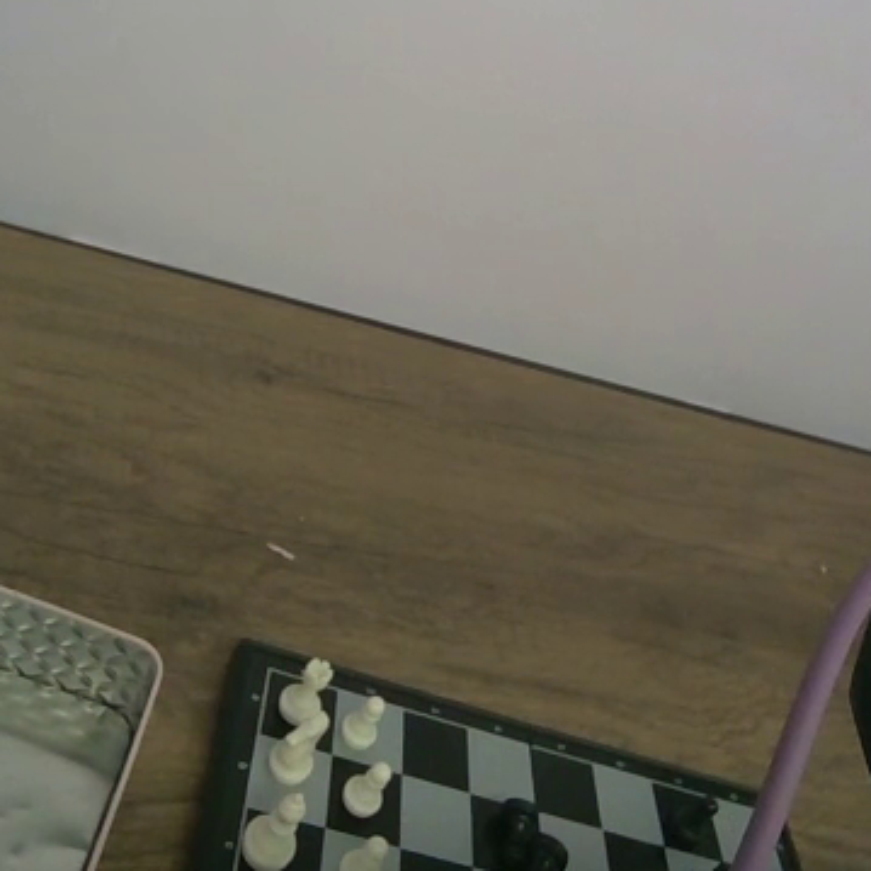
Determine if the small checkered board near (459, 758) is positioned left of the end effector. no
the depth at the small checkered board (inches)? 16.3in
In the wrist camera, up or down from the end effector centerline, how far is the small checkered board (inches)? down: 11.0in
